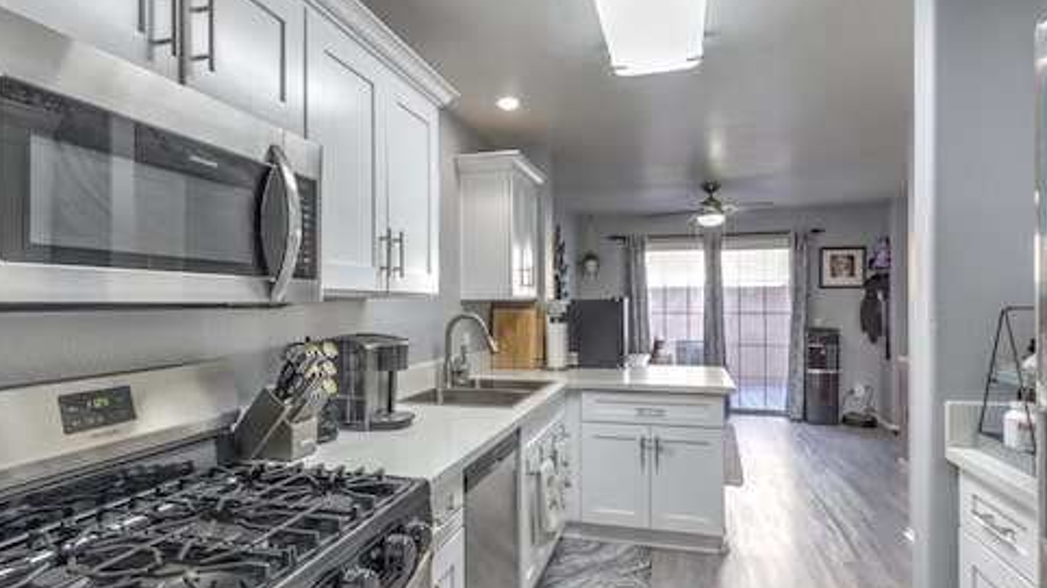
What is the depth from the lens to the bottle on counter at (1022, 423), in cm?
157.6
